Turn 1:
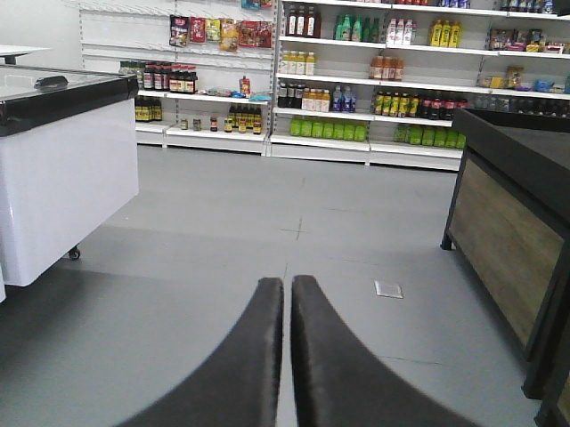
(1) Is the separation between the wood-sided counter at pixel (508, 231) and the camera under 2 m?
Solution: yep
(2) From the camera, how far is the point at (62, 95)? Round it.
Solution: Roughly 1.3 m from the viewpoint.
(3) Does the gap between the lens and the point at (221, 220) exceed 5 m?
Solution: nope
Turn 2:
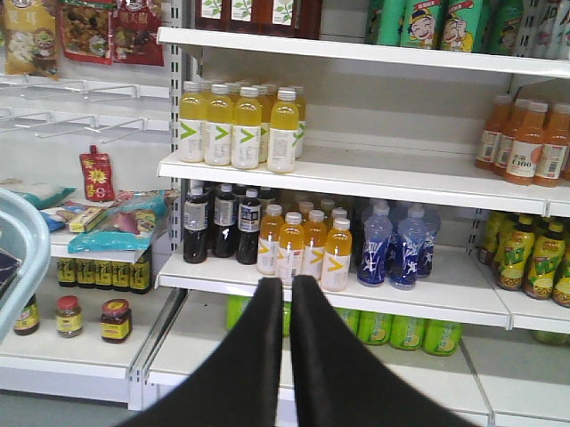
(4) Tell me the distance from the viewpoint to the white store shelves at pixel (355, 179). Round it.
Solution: Somewhere near 1.0 m.
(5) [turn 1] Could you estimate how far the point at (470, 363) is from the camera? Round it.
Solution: Around 1.5 m.
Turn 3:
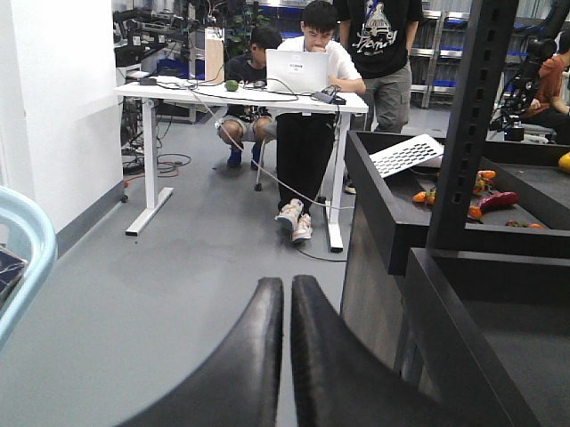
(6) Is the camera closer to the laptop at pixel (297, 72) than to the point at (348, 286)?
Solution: nope
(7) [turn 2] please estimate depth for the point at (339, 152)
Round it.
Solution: 1.3 m.
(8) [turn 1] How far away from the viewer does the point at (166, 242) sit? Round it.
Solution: Somewhere near 2.2 m.
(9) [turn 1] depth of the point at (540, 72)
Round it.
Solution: I'd estimate 3.9 m.
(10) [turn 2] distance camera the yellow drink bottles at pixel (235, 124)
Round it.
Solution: The depth is 1.0 m.
